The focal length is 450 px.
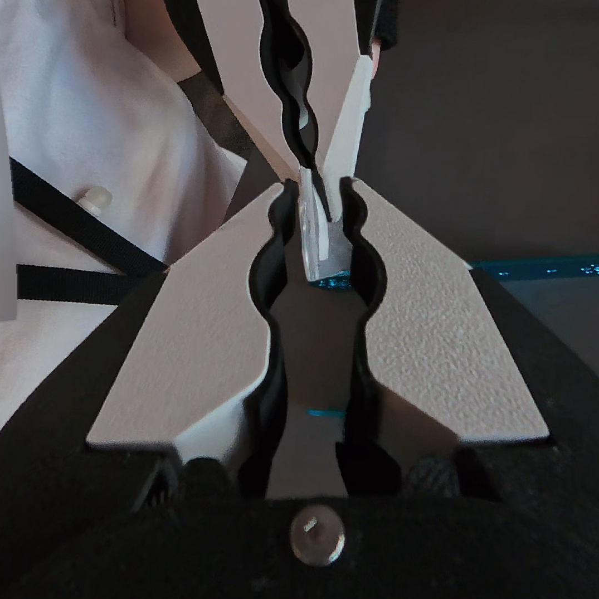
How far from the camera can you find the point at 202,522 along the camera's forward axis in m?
0.057

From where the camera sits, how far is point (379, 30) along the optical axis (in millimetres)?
166

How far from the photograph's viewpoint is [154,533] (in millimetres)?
57

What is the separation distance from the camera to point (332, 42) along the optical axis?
149 millimetres

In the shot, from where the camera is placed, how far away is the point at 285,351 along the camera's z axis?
0.711 feet

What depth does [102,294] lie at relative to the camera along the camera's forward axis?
22.9 cm

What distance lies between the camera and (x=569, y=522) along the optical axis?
5.9 centimetres

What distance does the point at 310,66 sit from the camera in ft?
0.512

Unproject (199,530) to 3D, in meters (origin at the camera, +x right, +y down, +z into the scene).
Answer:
(-0.011, 0.025, 0.057)

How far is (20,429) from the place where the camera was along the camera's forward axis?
0.072 metres

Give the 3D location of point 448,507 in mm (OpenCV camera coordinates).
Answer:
(18, 23, 57)

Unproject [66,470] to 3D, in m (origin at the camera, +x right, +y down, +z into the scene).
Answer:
(-0.031, 0.022, 0.067)
